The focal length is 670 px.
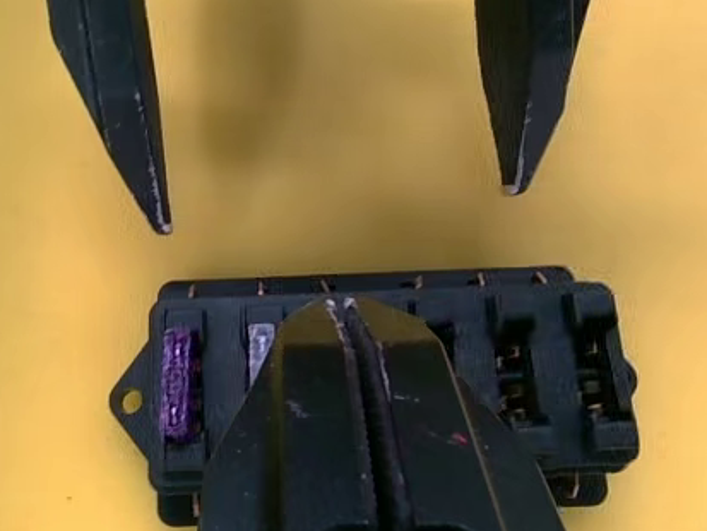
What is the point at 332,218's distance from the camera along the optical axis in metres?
0.163

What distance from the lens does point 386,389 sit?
7.2cm

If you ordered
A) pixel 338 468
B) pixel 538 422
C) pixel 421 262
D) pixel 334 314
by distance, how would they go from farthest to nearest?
pixel 421 262 → pixel 538 422 → pixel 334 314 → pixel 338 468

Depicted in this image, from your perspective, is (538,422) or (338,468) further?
(538,422)

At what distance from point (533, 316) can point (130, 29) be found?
91 mm

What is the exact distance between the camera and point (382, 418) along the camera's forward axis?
0.227ft

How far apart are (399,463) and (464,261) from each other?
0.345 ft

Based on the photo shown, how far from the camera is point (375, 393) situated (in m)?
0.072

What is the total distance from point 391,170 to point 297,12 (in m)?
0.051

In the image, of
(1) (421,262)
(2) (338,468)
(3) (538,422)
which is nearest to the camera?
(2) (338,468)

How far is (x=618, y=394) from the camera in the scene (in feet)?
0.426

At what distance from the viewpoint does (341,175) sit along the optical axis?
16.6 centimetres

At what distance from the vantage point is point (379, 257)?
6.40 inches

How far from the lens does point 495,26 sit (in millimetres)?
143

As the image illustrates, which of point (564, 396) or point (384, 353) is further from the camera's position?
point (564, 396)

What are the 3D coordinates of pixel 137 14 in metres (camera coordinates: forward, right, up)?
(0.120, -0.040, 0.047)

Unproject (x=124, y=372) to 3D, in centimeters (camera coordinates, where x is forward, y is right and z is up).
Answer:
(13.7, -4.8, -2.3)

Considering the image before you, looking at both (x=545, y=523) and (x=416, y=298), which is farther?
(x=416, y=298)

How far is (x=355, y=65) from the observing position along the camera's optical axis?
175mm

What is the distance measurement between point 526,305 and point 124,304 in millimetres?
87

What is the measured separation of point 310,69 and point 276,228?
0.045m

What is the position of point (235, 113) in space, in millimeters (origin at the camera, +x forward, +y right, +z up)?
(167, -30, 38)

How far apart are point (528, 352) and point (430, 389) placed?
0.211 feet
